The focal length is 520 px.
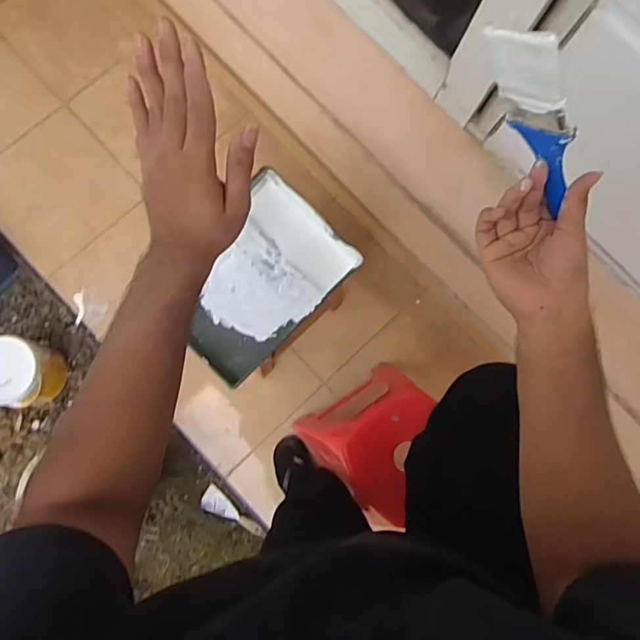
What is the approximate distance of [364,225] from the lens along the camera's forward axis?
1.63 metres

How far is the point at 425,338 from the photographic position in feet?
5.31

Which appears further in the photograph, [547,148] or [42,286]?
[42,286]

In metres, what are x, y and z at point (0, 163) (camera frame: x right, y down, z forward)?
(-1.010, -0.494, 1.633)

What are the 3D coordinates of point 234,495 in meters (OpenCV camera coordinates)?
(-0.264, 0.540, 1.591)

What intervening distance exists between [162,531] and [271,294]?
0.94m

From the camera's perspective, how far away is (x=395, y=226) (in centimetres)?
160.0

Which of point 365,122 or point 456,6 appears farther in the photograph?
point 365,122

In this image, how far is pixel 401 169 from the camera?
1.35m

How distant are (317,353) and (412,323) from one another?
32.0cm

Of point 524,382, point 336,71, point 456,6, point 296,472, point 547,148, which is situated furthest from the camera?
point 296,472

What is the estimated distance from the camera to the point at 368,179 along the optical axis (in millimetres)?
1485

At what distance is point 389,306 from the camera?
64.86 inches

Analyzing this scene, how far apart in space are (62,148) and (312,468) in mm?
1252

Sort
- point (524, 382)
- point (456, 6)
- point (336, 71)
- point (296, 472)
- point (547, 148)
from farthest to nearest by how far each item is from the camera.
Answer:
point (296, 472)
point (336, 71)
point (456, 6)
point (524, 382)
point (547, 148)

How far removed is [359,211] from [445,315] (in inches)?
16.68

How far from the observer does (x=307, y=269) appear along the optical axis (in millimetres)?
1097

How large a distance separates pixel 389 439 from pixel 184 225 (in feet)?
2.74

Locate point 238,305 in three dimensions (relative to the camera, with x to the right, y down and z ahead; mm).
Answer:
(-172, -30, 1094)

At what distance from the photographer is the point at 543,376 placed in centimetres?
45.6

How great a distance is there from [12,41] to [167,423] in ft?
6.10

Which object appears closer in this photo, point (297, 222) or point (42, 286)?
point (297, 222)

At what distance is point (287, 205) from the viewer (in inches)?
42.83
